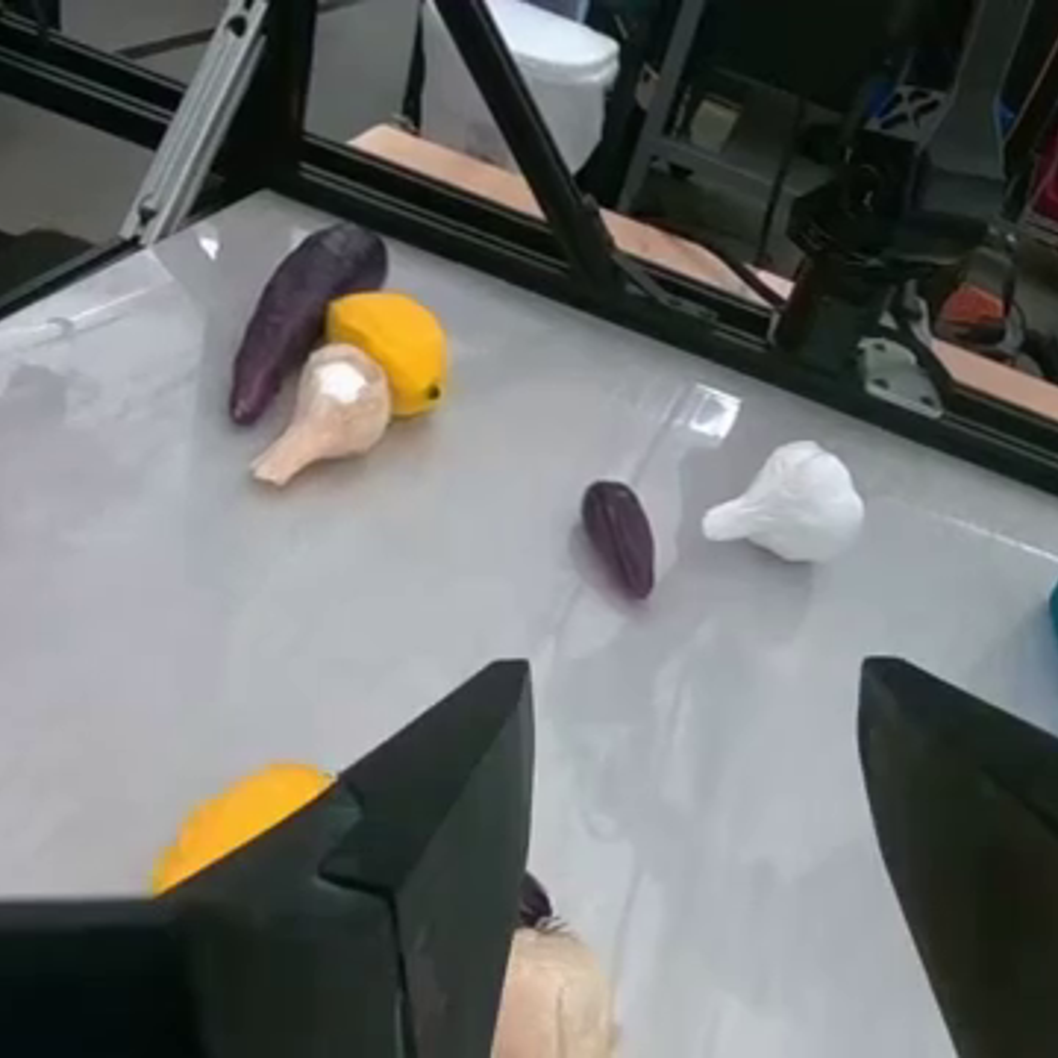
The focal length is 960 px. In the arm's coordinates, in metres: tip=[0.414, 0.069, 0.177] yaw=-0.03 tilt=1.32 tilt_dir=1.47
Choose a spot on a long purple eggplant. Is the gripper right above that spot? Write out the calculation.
Long purple eggplant: at (336, 265)
Going straight down, the gripper lands: below the picture
Error right in the picture ≈ -0.118 m
Error up in the picture ≈ 0.376 m
Picture right, in the arm's axes = (cos(yaw), sin(yaw)) = (cos(-0.03), sin(-0.03)) = (1.000, -0.030)
Picture up, in the arm's axes = (-sin(yaw), cos(yaw)) = (0.030, 1.000)
Move = error right × picture right + error up × picture up = -0.118 × (1.000, -0.030) + 0.376 × (0.030, 1.000) = (-0.107, 0.380) m
Target = tip + move = (0.414, 0.069) + (-0.107, 0.380) = (0.307, 0.449) m
Length of the move = √((-0.107)² + 0.380²) = 0.395 m
Lined up (within 0.02 m)? 0.395 ≥ 0.02, so no
